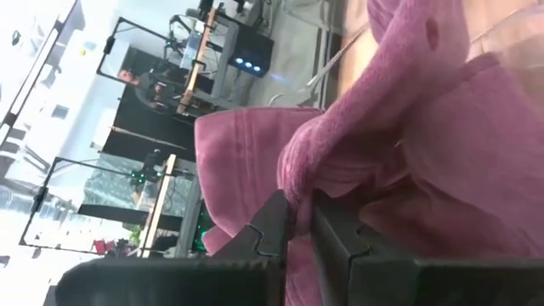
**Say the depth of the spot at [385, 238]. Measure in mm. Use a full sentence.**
Seen from the camera, the spot at [385, 238] lies at a depth of 67 mm.

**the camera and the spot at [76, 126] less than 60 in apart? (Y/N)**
N

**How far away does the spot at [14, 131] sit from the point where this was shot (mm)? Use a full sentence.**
From the viewpoint of this photo, the spot at [14, 131] is 3070 mm away.

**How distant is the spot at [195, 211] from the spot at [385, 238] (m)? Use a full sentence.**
Taking depth into account, the spot at [385, 238] and the spot at [195, 211] are 2.712 m apart.

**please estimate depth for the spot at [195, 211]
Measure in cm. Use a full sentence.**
The camera is separated from the spot at [195, 211] by 261.6 cm.

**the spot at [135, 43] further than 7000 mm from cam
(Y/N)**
N

